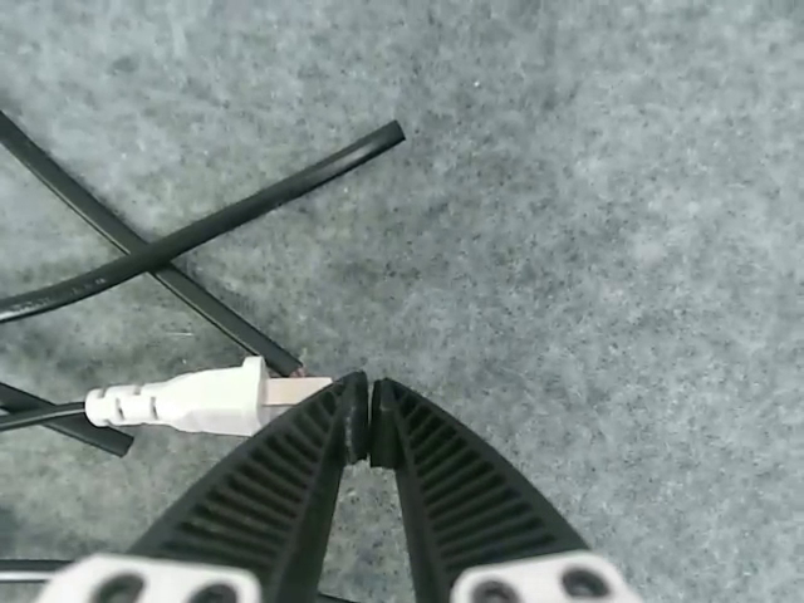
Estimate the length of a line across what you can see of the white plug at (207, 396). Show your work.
Actual span ≈ 1.4 cm
Opposite edges: (202, 371), (215, 434)
Span in pixels = √((215 − 202)² + (434 − 371)²) = 64 px
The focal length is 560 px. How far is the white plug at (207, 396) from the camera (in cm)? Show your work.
Depth = focal length × actual span ÷ span in pixels = 560 × 1.4 ÷ 64 = 12.2 cm
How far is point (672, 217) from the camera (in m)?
0.147
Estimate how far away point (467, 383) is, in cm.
14.5
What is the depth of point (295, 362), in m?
0.140
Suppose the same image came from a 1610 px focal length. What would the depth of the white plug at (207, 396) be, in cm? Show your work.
Depth = focal length × actual span ÷ span in pixels = 1610 × 1.4 ÷ 64 = 35.2 cm
